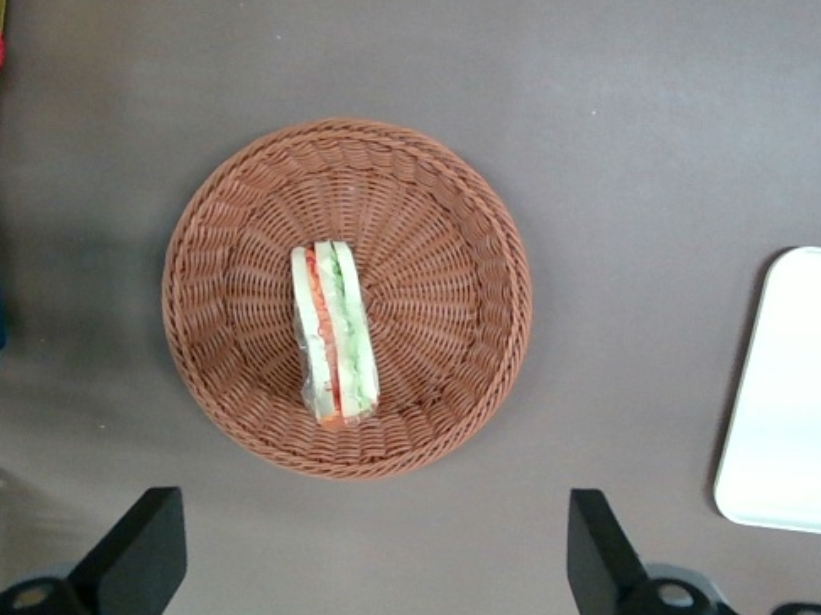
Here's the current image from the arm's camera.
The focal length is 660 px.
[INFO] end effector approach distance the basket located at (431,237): 0.404 m
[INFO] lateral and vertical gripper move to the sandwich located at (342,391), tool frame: left: 0.052 m, down: 0.078 m
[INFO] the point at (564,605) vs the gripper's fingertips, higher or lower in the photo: lower
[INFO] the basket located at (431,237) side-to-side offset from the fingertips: right: 0.016 m
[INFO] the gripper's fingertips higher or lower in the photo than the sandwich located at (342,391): lower
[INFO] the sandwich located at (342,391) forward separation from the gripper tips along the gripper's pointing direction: 0.320 m
